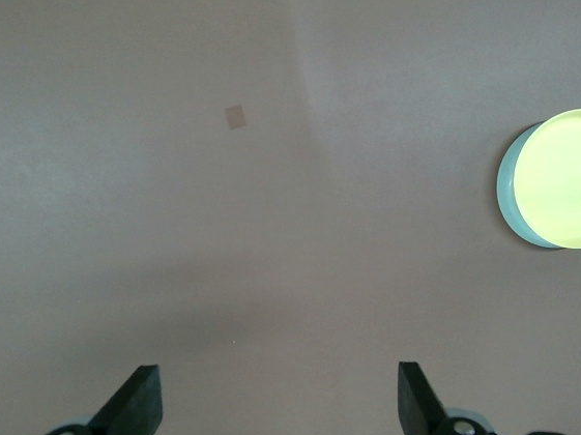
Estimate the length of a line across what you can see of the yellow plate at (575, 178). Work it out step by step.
Actual span ≈ 18.3 cm
Opposite edges: (565, 112), (565, 248)
Span in the image = 248 − 112 = 136 px
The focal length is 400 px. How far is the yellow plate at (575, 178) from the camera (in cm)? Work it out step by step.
Depth = focal length × actual span ÷ span in the image = 400 × 18.3 ÷ 136 = 53.8 cm
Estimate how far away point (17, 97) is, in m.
0.538
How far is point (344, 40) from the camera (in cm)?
53.8
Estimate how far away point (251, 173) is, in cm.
55.3
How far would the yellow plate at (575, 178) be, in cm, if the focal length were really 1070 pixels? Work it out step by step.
Depth = focal length × actual span ÷ span in the image = 1070 × 18.3 ÷ 136 = 144.0 cm
